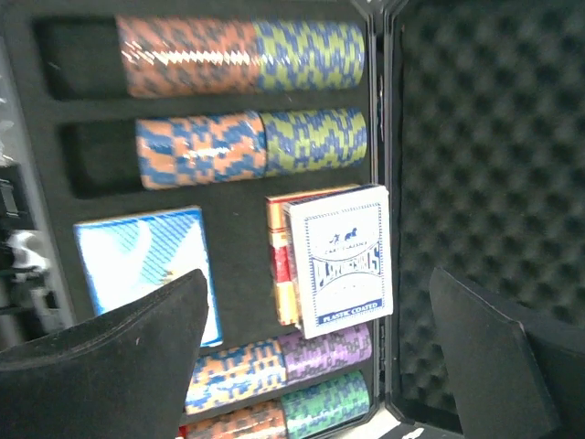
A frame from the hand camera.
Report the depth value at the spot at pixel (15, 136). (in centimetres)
About 21.1 centimetres from the camera.
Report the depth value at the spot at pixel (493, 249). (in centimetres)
About 27.6 centimetres from the camera.
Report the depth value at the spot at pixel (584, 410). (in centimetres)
About 5.8 centimetres from the camera.
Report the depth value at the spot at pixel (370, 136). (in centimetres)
About 26.8 centimetres from the camera.
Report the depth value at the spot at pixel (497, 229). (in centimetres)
About 27.0 centimetres from the camera.
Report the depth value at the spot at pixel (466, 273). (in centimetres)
About 28.9 centimetres from the camera.
